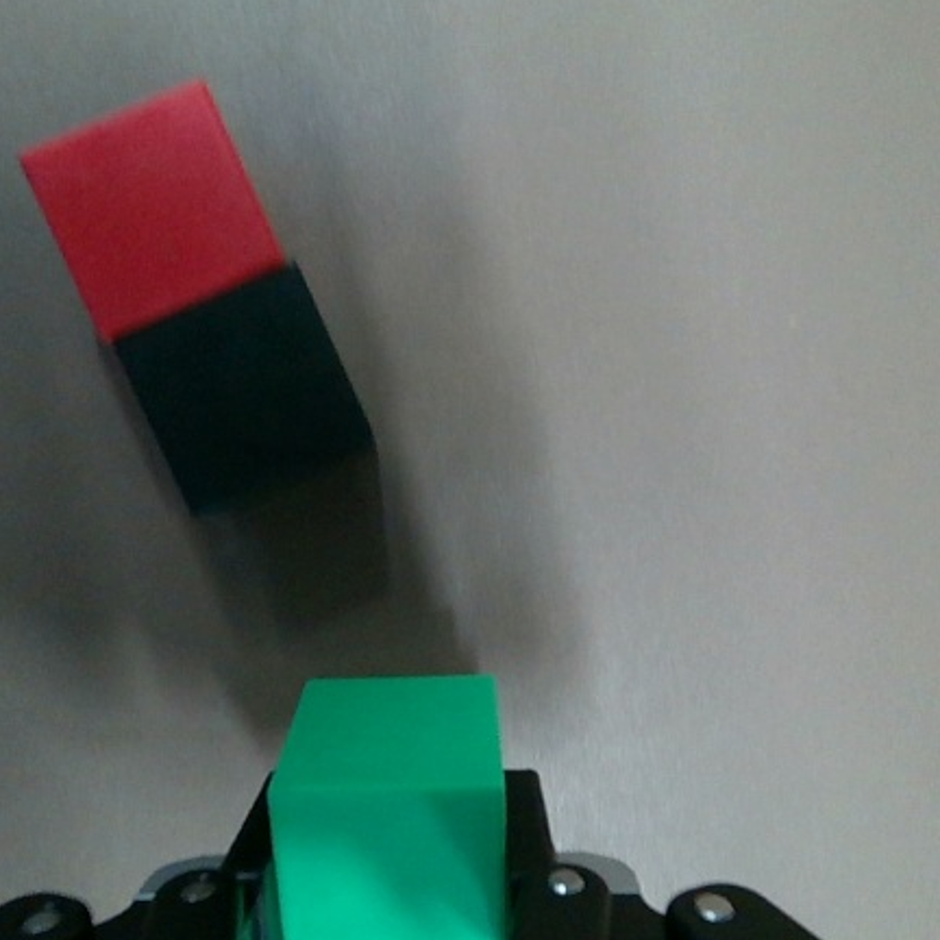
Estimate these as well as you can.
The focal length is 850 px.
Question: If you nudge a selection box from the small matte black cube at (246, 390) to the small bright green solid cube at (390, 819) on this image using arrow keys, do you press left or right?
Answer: right

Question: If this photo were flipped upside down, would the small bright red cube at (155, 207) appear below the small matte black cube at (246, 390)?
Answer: yes

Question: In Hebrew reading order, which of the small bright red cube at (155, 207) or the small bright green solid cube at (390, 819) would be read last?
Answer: the small bright red cube

